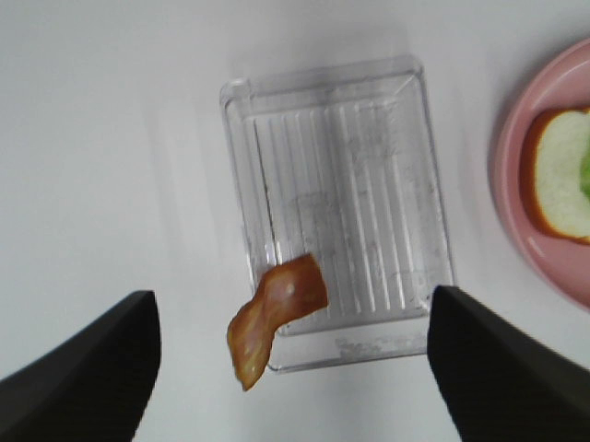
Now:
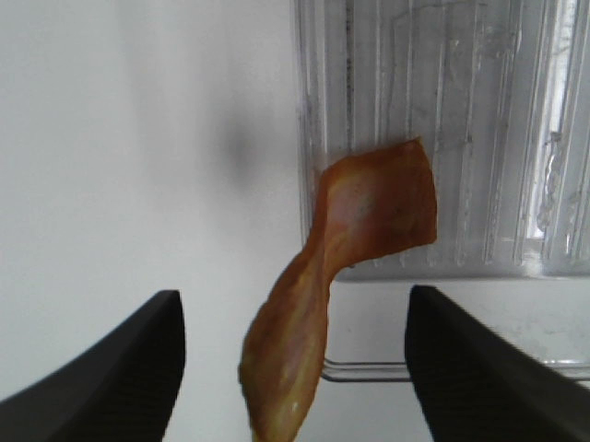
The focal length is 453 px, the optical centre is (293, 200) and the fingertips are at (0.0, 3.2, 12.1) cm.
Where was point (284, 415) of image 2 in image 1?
[248, 369]
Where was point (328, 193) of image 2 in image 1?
[268, 284]
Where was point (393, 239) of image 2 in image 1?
[306, 307]
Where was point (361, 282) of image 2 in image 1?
[295, 335]
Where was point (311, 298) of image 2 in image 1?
[257, 322]
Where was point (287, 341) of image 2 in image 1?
[246, 334]
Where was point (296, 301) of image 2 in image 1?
[249, 319]
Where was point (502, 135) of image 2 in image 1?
[348, 248]
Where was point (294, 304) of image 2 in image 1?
[248, 320]
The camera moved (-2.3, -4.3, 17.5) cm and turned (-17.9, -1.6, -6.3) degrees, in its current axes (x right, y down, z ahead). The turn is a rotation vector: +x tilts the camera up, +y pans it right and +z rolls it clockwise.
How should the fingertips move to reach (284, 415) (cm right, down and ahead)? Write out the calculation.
In image 1: (248, 369)
Lens distortion: small
Without the rotation = (248, 369) rotated by (17.9, 1.6, 6.3) degrees = (254, 215)
Disparity in y = 215 - 415 = -200 px
Pixels from centre = 215 - 200 = 15 px
Depth = (focal length * move down - pixels from centre * move ahead) / disparity = (453 * (-4.3) - 15 * 17.5) / (-200) = (-1947.9 - 262.5) / (-200) = -2210.4 / (-200) = 11.1 cm
Right of the camera = (x - centre x) * depth / focal length = (284 - 293) * 11.1 / 453 = -0.2 cm
Down from the camera = (y - centre y) * depth / focal length = (415 - 200) * 11.1 / 453 = 5.3 cm
From the fingertips = (right, down, depth) - fingertips = (-0.2, 5.3, 11.1) - (0.0, 3.2, 12.1) = (-0.2, 2.1, -1.0) cm
Between the fingers? maybe
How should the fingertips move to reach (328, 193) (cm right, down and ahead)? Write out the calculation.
In image 1: (268, 284)
Lens distortion: small
Without the rotation = (268, 284) rotated by (17.9, 1.6, 6.3) degrees = (280, 139)
Disparity in y = 139 - 193 = -54 px
Pixels from centre = 139 - 200 = -61 px
Depth = (focal length * move down - pixels from centre * move ahead) / disparity = (453 * (-4.3) - (-61) * 17.5) / (-54) = (-1947.9 - (-1067.5)) / (-54) = -880.4 / (-54) = 16.3 cm
Right of the camera = (x - centre x) * depth / focal length = (328 - 293) * 16.3 / 453 = 1.3 cm
Down from the camera = (y - centre y) * depth / focal length = (193 - 200) * 16.3 / 453 = -0.3 cm
From the fingertips = (right, down, depth) - fingertips = (1.3, -0.3, 16.3) - (0.0, 3.2, 12.1) = (1.3, -3.5, 4.2) cm
Between the fingers? no
